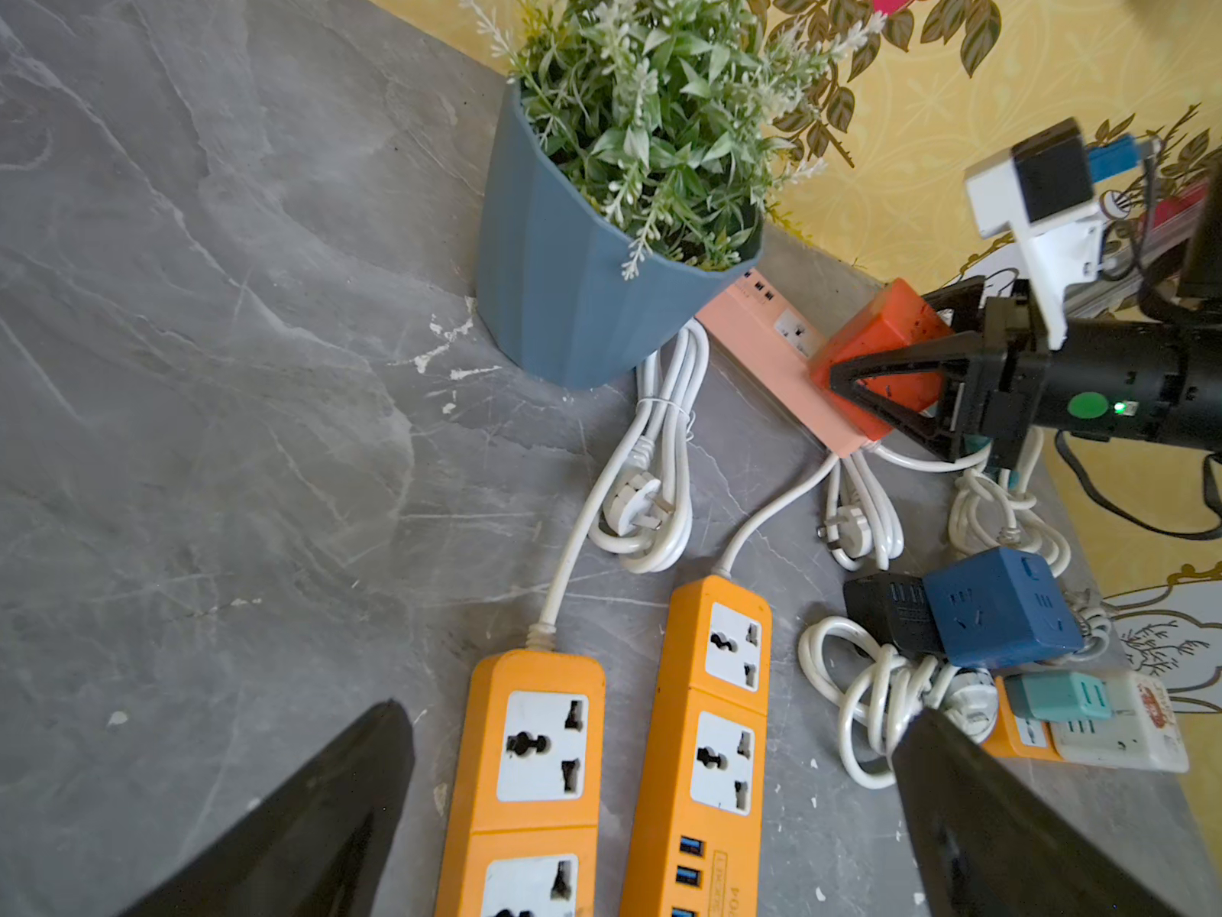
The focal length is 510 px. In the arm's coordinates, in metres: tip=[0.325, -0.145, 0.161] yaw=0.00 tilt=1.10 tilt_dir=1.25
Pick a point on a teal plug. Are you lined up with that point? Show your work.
Teal plug: pixel (1046, 695)
Where the gripper would land if lowered straight down: (464, 754)
Offset right in the picture: about 0.378 m
Offset up in the picture: about 0.034 m
Picture right, in the arm's axes = (cos(yaw), sin(yaw)) = (cos(0.00), sin(0.00)) = (1.000, 0.000)
Picture up, in the arm's axes = (-sin(yaw), cos(yaw)) = (0.000, 1.000)
Move = offset right * picture right + offset up * picture up = 0.378 * (1.000, 0.000) + 0.034 * (0.000, 1.000) = (0.378, 0.034) m
Goal = tip + move = (0.325, -0.145) + (0.378, 0.034) = (0.703, -0.111) m
Distance to move = sqrt(0.378^2 + 0.034^2) = 0.380 m
Lined up (within 0.02 m)? 0.380 >= 0.02, so no
